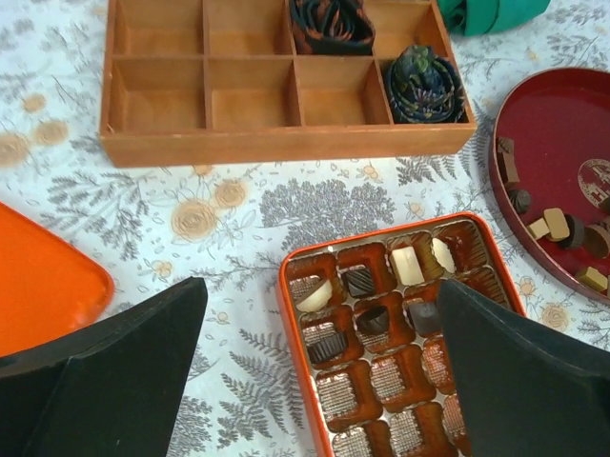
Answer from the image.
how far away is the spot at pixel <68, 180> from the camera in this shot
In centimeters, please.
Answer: 37.8 cm
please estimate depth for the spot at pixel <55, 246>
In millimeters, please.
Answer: 349 mm
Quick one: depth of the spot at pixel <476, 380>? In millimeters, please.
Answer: 109 mm
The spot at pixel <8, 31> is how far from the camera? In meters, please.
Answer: 0.433 m
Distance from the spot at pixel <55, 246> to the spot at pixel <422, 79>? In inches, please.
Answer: 14.1 in
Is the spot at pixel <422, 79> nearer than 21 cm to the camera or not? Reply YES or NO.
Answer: NO
